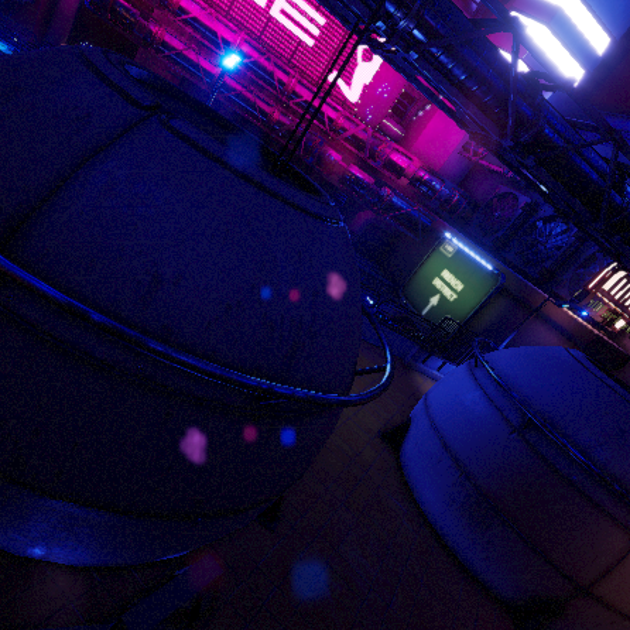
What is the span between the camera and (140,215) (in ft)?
13.6

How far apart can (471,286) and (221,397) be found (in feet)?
94.0

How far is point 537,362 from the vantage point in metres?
11.8

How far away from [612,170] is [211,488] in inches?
630

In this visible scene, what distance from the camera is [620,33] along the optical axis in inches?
1564

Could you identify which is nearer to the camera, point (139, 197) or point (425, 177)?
point (139, 197)

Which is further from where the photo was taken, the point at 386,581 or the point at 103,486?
the point at 386,581

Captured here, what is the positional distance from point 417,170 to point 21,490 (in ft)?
119

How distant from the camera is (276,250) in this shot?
4897mm

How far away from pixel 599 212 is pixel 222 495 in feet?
54.8

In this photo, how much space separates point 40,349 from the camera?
12.3ft

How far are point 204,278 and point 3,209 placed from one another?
1827mm

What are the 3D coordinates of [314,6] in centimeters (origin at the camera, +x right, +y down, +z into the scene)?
(-31, -2339, 3704)

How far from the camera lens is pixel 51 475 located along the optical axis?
159 inches

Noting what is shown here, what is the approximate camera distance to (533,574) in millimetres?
9666

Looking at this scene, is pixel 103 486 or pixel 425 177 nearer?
pixel 103 486

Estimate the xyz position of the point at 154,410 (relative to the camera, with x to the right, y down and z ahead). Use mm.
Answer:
(-1547, 923, 4145)

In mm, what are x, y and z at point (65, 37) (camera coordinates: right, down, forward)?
(-22997, -25198, 41892)

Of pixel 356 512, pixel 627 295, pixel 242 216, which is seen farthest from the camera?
pixel 627 295

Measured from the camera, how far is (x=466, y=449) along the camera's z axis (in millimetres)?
10829

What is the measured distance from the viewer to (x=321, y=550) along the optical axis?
8.19 m

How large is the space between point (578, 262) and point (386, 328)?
12791mm

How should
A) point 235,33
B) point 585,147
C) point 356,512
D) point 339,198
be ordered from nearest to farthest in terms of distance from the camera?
point 356,512 → point 585,147 → point 235,33 → point 339,198
